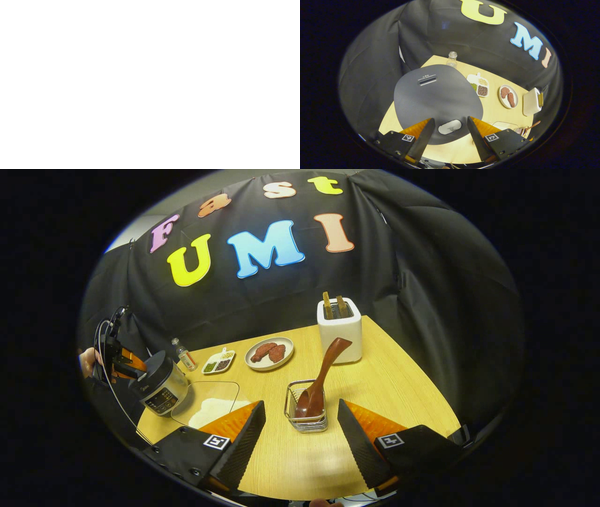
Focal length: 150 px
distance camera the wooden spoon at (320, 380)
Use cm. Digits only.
27
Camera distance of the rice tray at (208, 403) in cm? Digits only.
41
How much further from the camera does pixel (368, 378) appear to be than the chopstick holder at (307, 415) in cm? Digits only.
13
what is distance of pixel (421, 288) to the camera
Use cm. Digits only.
55
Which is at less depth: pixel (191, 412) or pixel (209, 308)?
pixel (191, 412)
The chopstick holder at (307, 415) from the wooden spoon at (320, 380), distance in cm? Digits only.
8
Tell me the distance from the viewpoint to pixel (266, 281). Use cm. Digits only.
69
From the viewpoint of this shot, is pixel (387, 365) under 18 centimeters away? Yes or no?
no
